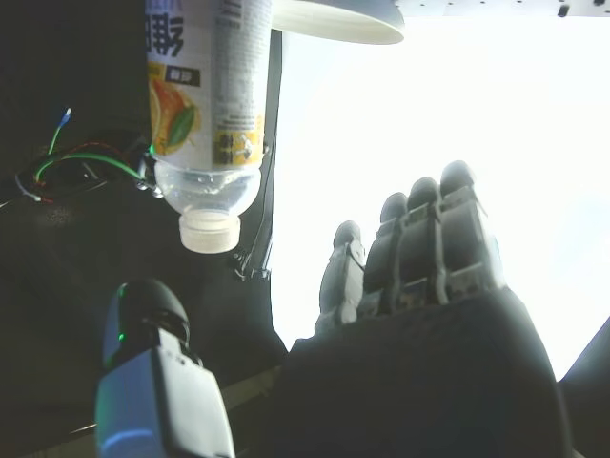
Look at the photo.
Work out how far the surface at [209, 17] is from the camera's viewpoint. Answer: 4.9 inches
I need to know which of the surface at [236, 167] and the surface at [182, 54] is farther from the camera. Answer: The surface at [236, 167]
Find the distance between the surface at [160, 80] and the camera. Answer: 5.4 inches
Is distance camera to the surface at [253, 37] smaller than 10 inches? Answer: Yes
